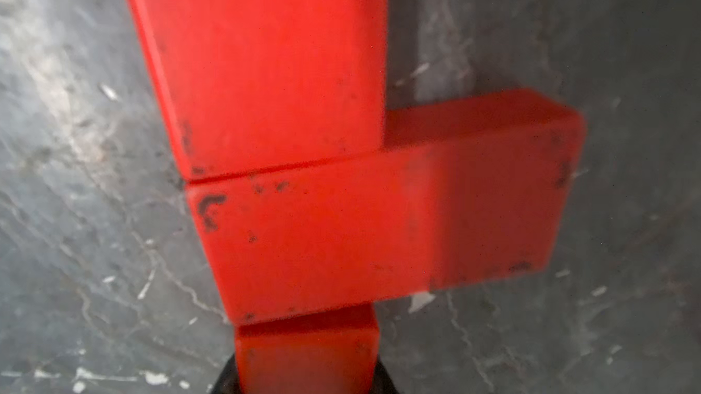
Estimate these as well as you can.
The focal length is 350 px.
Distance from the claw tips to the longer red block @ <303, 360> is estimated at 2.6 centimetres.
